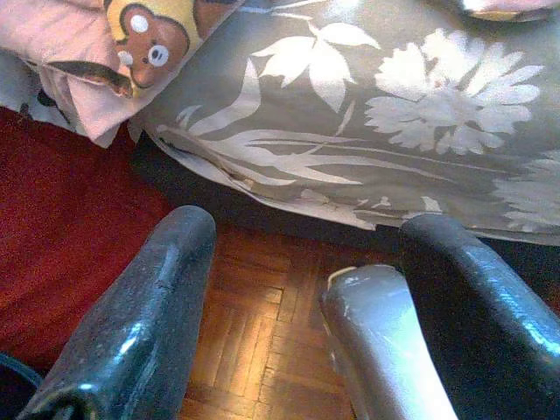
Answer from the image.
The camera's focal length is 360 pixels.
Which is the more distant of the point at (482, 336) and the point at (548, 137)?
the point at (548, 137)
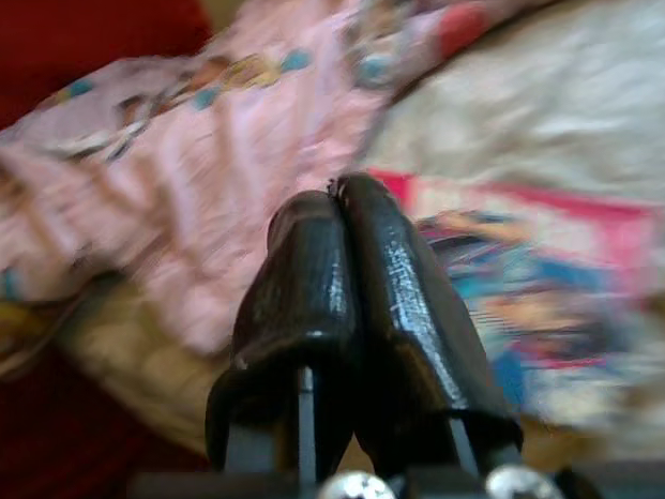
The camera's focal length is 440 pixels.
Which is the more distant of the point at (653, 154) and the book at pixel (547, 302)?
the point at (653, 154)
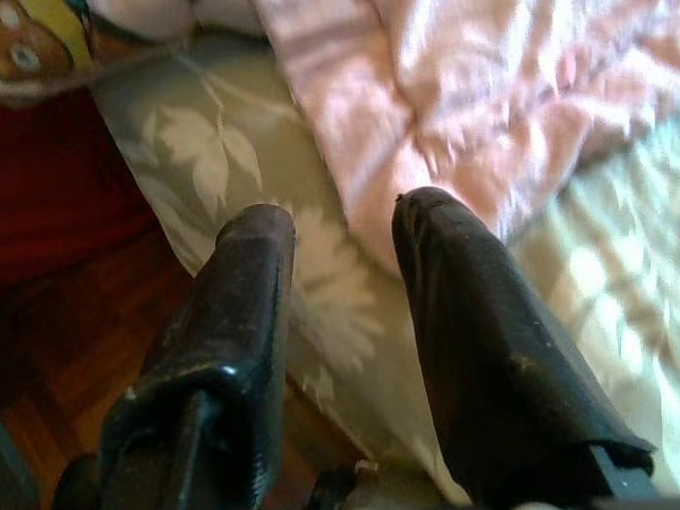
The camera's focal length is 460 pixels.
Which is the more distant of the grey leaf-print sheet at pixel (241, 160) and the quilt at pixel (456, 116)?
the grey leaf-print sheet
